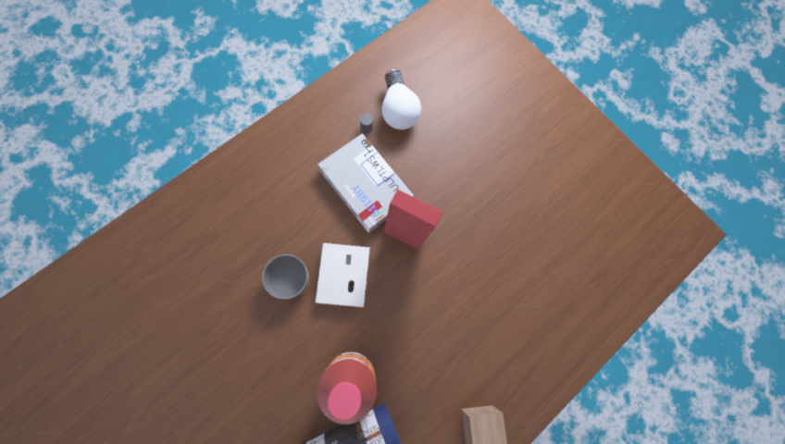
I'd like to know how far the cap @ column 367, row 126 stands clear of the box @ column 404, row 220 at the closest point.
5.5 inches
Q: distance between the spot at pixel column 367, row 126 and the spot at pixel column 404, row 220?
7.5 inches
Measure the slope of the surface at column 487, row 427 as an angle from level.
0°
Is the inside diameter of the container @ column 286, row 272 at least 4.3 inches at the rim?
no
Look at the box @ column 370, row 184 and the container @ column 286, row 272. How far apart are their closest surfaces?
3.8 inches
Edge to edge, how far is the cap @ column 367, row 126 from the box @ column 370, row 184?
0.5 inches
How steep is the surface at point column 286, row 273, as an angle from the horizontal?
0°
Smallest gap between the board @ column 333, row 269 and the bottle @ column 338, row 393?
2.3 inches
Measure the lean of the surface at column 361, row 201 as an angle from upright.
90°
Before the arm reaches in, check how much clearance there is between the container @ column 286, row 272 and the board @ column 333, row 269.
0.5 inches
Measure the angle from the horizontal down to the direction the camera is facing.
76°
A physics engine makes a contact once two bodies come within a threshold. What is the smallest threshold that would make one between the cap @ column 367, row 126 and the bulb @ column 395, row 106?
0.6 inches
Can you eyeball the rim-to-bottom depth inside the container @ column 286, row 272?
1.1 inches
